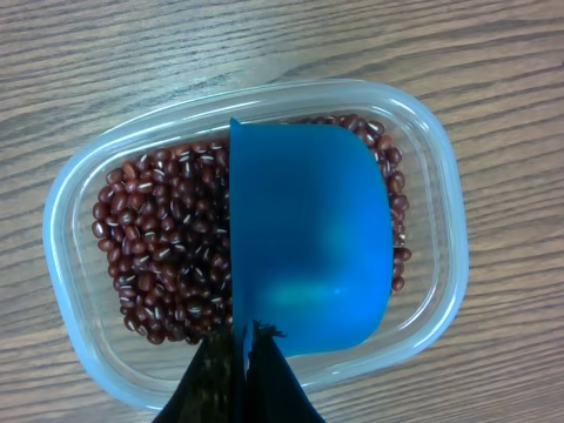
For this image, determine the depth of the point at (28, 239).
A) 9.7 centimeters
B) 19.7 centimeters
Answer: B)
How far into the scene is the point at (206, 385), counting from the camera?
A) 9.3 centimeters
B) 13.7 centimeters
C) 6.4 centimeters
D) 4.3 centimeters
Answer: C)
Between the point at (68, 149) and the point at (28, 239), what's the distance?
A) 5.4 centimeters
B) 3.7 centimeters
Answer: A)
